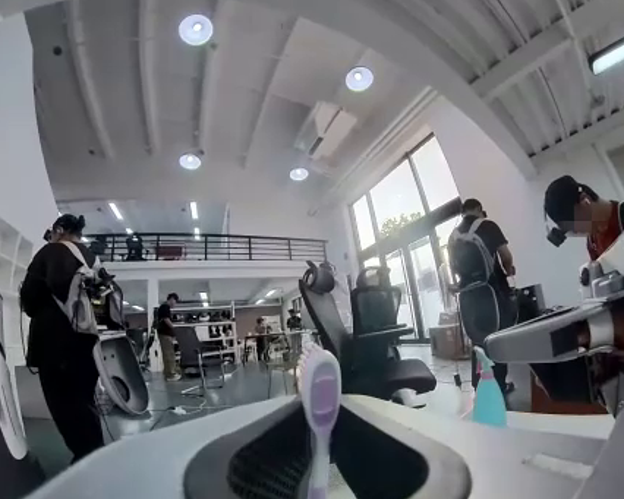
**The point at x=448, y=186 and the point at x=277, y=176: which one is nearer to the camera? Use a full sentence.**
In the depth comparison of the point at x=448, y=186 and the point at x=277, y=176, the closer one is the point at x=448, y=186.

**Say the depth of the point at x=191, y=409. No need to be exact. Use a full sentence.**
The distance between the lens and the point at x=191, y=409 is 1.8 m.

**I want the one farther from the camera, the point at x=359, y=294 or the point at x=169, y=385. Use a full sentence.**
Comparing how far the point at x=359, y=294 and the point at x=169, y=385 are from the camera, the farther is the point at x=169, y=385.

**which of the point at x=202, y=202 and the point at x=157, y=303 does the camera see from farther away
Use a full sentence.**
From the camera's viewpoint, the farther of the point at x=202, y=202 and the point at x=157, y=303 is the point at x=202, y=202.

